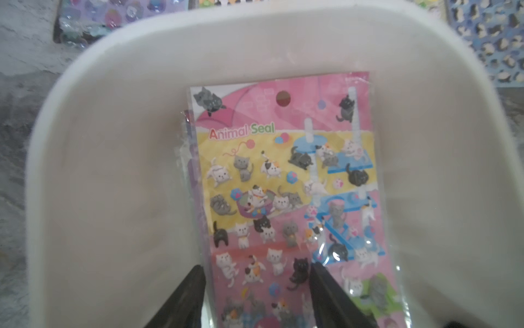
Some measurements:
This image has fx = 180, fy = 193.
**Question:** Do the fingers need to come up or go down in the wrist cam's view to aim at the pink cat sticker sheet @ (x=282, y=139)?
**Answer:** up

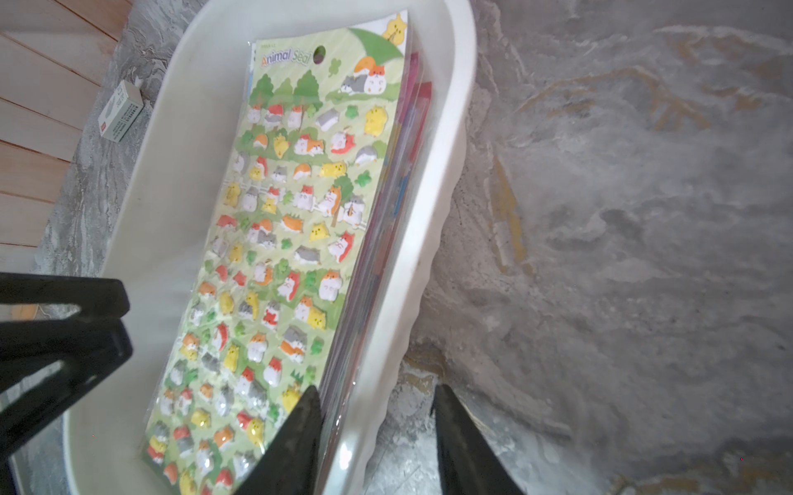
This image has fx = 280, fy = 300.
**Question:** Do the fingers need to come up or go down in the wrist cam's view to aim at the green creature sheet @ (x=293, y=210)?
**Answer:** up

